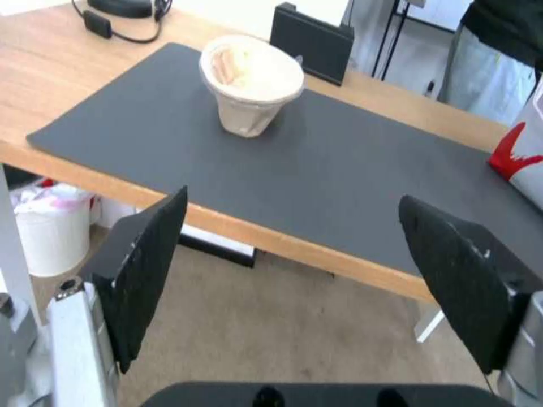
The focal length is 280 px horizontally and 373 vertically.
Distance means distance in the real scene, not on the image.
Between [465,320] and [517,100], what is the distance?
1437mm

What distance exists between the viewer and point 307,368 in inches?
41.88

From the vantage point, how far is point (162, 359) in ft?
3.24

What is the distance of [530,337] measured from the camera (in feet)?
0.23

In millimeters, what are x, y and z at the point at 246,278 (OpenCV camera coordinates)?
(-107, 245, 1275)

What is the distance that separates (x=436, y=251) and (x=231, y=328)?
3.570ft

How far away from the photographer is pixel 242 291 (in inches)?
48.11

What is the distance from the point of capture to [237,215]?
30.6 centimetres

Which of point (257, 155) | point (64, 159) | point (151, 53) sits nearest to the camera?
point (64, 159)

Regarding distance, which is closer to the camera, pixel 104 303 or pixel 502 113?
pixel 104 303

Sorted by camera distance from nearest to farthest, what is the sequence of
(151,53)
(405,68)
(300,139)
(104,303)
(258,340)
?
(104,303)
(300,139)
(151,53)
(258,340)
(405,68)

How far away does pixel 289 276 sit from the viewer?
4.363 ft

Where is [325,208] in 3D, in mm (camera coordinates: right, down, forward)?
(71, 0, 351)

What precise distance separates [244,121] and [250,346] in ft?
2.81

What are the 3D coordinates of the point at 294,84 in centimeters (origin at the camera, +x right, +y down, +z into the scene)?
(4.0, -14.4, 42.7)

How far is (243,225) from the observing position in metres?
0.30

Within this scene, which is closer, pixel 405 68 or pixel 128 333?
pixel 128 333

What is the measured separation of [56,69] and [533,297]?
53.9 centimetres

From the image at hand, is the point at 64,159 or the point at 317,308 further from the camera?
the point at 317,308

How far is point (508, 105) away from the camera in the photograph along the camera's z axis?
1122 mm

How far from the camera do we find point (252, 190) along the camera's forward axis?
0.34m

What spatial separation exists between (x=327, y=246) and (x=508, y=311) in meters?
0.23

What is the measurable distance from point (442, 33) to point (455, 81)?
76.40 inches
